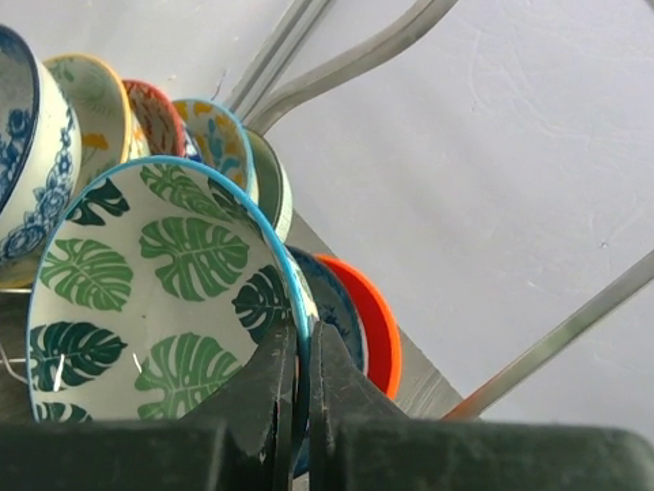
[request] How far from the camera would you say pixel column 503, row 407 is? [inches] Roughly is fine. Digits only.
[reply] 25
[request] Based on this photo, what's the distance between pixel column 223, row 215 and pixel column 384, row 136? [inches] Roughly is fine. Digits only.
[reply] 20
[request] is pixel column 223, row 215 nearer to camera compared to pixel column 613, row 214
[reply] yes
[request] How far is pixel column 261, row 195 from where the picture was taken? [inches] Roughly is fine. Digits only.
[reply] 13
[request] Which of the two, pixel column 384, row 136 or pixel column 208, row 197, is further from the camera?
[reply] pixel column 384, row 136
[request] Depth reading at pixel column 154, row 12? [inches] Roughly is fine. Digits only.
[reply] 20
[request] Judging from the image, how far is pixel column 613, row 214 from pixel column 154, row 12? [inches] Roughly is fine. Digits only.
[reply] 20
